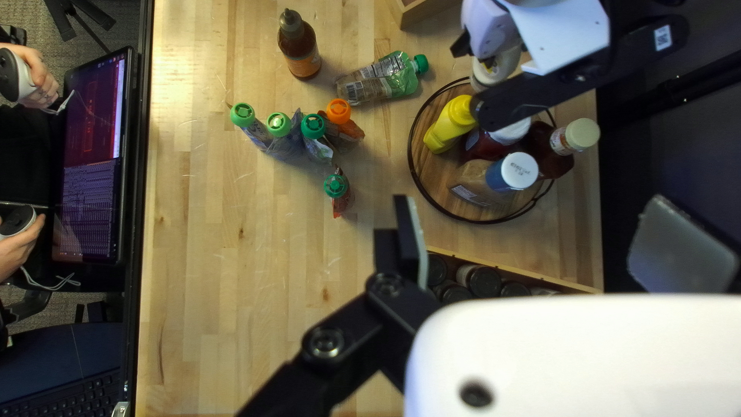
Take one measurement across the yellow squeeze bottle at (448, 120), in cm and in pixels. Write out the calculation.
True span ≈ 4.1 cm
Edges: (441, 112), (460, 134)
Apparent span = √((460 - 441)² + (134 - 112)²) = 29 px
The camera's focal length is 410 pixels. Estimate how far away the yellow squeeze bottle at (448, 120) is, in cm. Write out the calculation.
Distance from the camera = focal length · true span / apparent span = 410 · 4.1 / 29 = 58.0 cm
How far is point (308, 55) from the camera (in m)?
0.608
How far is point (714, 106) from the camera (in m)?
0.662
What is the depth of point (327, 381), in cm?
9.6
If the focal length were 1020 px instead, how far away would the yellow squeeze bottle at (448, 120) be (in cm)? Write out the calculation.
Distance from the camera = focal length · true span / apparent span = 1020 · 4.1 / 29 = 144.2 cm
